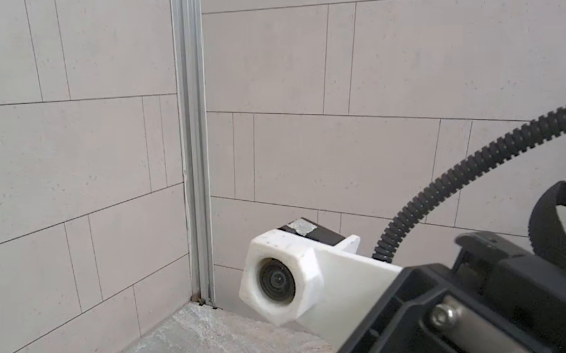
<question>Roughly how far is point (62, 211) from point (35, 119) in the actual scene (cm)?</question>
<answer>~10.6 centimetres</answer>
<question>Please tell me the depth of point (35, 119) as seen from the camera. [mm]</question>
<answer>About 482 millimetres.</answer>
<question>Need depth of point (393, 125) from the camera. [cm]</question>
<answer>Looks like 60.8 centimetres.</answer>
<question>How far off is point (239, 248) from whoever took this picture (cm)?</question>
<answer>I'd estimate 74.5 centimetres.</answer>
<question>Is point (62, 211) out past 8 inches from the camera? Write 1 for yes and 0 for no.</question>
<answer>1</answer>
